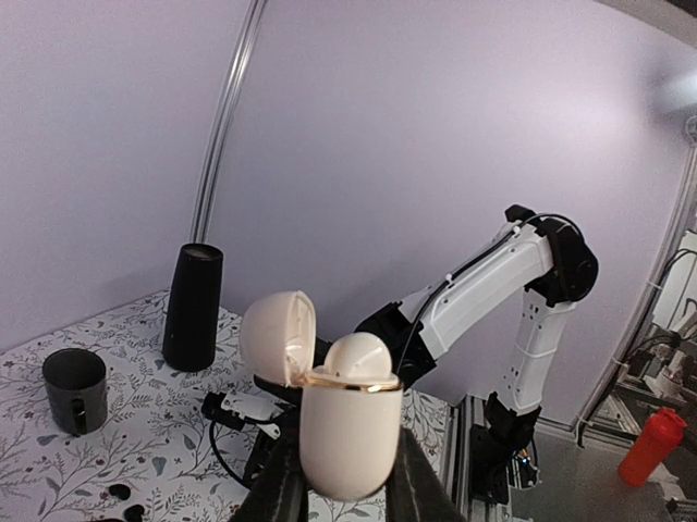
Of the spot at <541, 211> and the spot at <509, 460>, the one farther from the camera is the spot at <541, 211>.
The spot at <503, 78> is at a depth of 0.625 meters.
Relative to the camera, the spot at <212, 431> sits at a depth of 0.479 meters.
The depth of the spot at <551, 74> is 0.592 meters.
